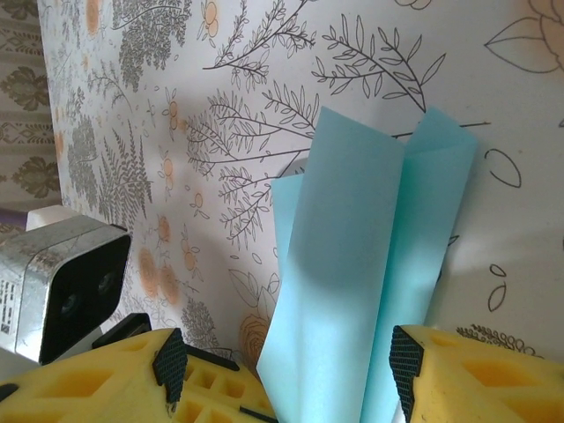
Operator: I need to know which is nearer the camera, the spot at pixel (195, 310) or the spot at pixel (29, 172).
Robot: spot at pixel (195, 310)
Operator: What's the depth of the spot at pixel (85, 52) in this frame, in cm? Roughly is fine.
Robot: 34
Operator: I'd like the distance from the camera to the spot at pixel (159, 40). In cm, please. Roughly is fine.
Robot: 21
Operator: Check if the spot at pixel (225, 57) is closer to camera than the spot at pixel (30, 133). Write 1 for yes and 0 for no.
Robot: 1
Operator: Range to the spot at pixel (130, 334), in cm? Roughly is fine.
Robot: 18
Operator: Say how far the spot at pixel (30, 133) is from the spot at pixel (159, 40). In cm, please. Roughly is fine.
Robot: 49
